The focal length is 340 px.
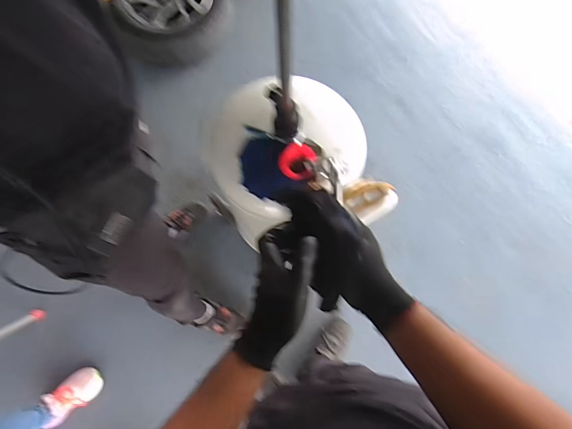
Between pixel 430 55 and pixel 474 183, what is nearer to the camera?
pixel 474 183

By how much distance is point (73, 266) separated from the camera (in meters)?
0.584

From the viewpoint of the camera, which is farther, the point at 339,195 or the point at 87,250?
the point at 87,250

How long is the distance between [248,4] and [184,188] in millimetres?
1164

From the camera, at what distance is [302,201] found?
1.434 ft

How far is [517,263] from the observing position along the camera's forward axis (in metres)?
1.514

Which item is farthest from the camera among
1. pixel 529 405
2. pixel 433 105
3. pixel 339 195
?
pixel 433 105

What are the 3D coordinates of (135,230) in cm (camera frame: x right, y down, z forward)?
(-27.5, 2.9, 62.9)

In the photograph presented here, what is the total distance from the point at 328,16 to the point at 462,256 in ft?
4.740

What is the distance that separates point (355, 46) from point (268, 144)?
55.29 inches

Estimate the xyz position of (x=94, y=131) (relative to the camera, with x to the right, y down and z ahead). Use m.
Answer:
(-0.303, -0.131, 0.543)

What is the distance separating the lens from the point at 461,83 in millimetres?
1827

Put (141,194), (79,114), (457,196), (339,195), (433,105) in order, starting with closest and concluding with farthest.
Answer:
1. (339,195)
2. (79,114)
3. (141,194)
4. (457,196)
5. (433,105)

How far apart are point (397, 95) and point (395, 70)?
0.173 meters

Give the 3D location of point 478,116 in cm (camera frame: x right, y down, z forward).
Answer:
(98.3, -50.2, 176.0)

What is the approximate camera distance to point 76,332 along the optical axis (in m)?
1.418

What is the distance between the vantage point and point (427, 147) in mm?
1627

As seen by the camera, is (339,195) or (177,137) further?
(177,137)

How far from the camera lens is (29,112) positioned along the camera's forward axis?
0.470m

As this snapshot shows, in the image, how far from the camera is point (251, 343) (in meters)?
0.376

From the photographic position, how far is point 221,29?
6.263ft

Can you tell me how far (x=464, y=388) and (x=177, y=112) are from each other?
1.807 meters

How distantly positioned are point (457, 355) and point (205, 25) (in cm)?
202.3
